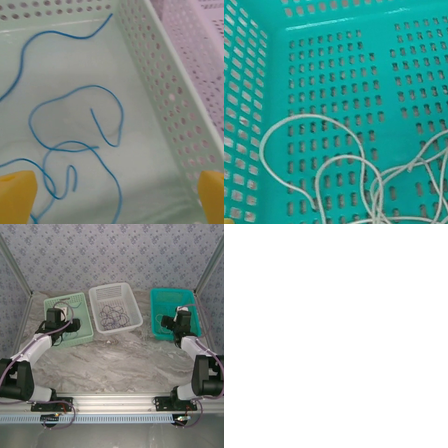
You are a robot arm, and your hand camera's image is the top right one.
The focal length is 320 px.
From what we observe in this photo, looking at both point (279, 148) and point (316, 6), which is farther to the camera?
point (316, 6)

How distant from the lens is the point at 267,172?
23.6 centimetres

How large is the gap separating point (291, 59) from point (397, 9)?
111 millimetres

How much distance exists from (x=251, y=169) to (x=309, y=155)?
0.042m

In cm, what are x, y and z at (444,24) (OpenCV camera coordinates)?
(9.9, -8.0, 27.8)

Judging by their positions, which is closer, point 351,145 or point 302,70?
point 351,145

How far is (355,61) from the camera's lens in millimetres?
277

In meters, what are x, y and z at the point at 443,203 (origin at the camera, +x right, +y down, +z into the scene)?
(0.071, 0.060, 0.202)

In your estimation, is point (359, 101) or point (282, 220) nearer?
point (282, 220)

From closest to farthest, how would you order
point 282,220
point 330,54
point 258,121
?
point 282,220
point 258,121
point 330,54

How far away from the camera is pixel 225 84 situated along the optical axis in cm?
22.1

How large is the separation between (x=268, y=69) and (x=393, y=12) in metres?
0.127

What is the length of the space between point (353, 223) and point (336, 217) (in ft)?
0.054

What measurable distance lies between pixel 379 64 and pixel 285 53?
0.286ft

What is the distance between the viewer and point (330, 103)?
0.260 meters

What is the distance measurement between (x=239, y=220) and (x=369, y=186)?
85mm

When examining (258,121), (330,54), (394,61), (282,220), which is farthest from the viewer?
(330,54)

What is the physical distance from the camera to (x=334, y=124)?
251mm

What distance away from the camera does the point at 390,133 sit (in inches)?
9.30

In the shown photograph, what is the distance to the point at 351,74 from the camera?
10.76 inches

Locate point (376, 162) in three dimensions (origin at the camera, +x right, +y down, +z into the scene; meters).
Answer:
(0.029, 0.036, 0.227)

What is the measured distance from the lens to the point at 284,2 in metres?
0.290

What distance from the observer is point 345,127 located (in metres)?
0.240
